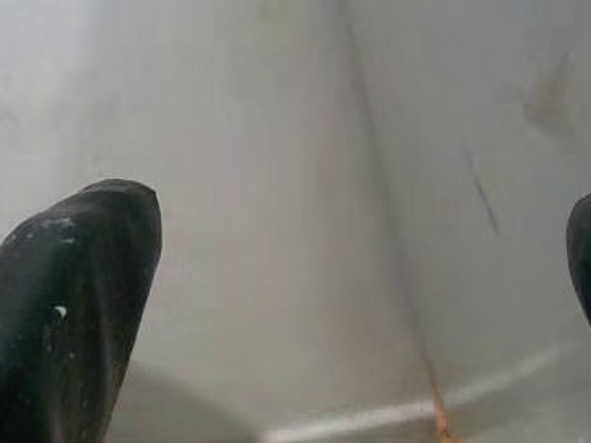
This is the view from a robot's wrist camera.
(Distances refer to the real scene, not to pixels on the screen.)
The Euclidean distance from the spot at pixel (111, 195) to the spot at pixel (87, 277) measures 2.0 cm.
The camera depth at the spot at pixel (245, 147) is 61.5 cm.
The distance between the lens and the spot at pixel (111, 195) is 9.1 cm.
